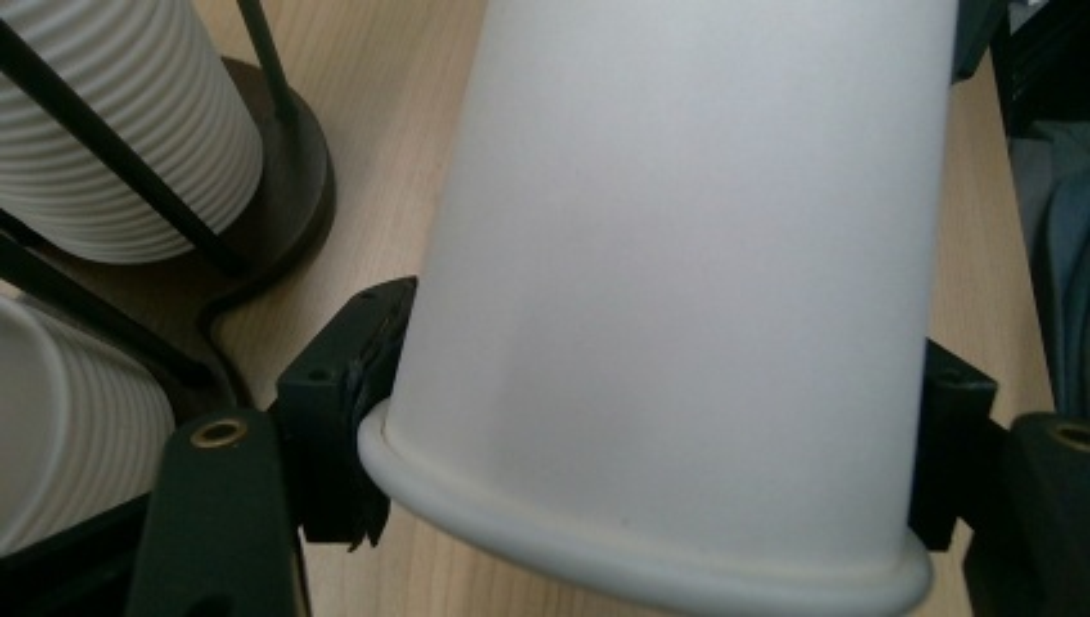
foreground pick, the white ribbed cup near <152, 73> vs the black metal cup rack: The white ribbed cup.
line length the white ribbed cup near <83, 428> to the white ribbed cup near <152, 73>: 8.7 cm.
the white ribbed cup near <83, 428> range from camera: 12.3 cm.
